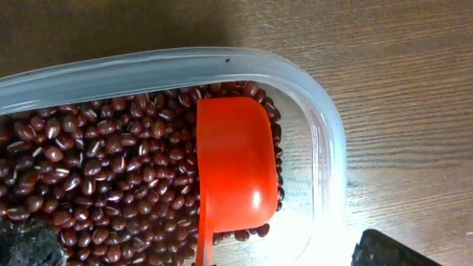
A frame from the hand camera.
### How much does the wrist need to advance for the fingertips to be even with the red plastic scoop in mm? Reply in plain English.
The forward distance from the fingertips along the approach axis to the red plastic scoop is 34 millimetres.

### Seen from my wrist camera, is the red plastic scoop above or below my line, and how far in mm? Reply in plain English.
In the tool frame, the up-or-down offset from the tool line to the red plastic scoop is 12 millimetres up.

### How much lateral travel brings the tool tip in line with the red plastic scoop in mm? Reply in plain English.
To be in line with the red plastic scoop, the fingertips should slide 10 millimetres right.

